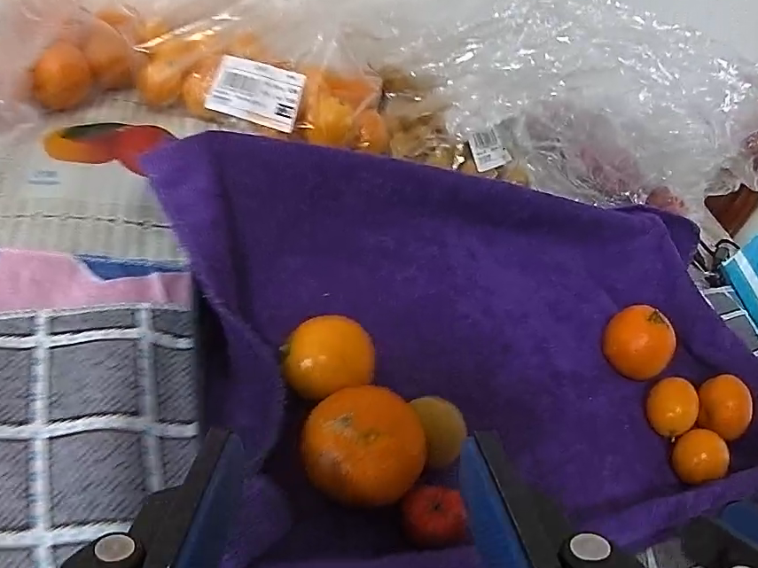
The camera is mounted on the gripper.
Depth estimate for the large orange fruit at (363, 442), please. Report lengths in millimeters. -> Around 168 mm.
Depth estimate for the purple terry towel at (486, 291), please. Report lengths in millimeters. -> Around 290 mm.
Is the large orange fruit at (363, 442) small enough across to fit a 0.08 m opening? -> Yes.
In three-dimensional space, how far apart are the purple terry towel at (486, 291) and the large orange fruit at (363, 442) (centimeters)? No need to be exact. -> Around 15 cm.
